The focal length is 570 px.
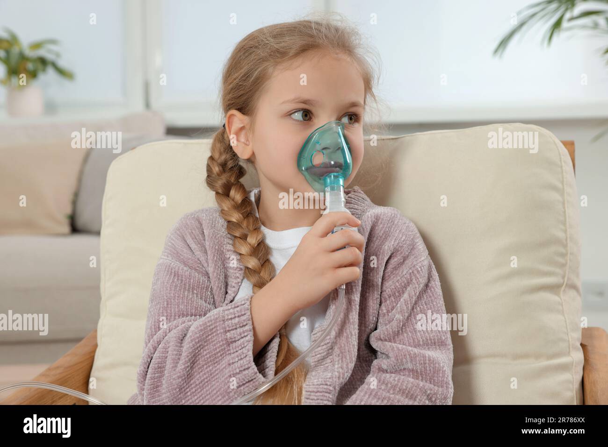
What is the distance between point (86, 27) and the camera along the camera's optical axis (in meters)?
2.88

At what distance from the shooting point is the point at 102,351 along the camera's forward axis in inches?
44.1

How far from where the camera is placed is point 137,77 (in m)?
2.85

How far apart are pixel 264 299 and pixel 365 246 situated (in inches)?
8.2

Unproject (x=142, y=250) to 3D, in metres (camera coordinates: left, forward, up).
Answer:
(0.32, 1.14, -0.05)

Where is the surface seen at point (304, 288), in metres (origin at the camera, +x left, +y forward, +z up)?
(0.00, 0.84, -0.10)

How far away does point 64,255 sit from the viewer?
199cm

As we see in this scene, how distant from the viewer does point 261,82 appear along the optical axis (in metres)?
0.98

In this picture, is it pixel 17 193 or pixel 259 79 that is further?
pixel 17 193

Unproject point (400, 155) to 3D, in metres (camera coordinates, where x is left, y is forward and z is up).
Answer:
(-0.18, 1.10, 0.13)

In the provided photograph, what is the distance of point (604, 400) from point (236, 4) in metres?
2.36

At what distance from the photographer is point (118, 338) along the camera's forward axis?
1116 millimetres

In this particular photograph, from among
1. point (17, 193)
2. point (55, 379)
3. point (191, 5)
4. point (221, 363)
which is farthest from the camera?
point (191, 5)

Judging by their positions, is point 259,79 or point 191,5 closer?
point 259,79

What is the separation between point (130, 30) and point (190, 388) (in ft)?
7.86

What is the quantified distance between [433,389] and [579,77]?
215cm

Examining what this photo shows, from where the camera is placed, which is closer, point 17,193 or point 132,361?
point 132,361

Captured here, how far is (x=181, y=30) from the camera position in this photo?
9.16ft

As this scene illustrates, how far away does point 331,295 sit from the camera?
91cm

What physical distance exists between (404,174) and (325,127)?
26 cm

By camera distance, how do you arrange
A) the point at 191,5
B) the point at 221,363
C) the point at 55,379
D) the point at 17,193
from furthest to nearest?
the point at 191,5
the point at 17,193
the point at 55,379
the point at 221,363

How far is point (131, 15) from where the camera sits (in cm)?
279

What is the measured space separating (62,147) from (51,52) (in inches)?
32.5
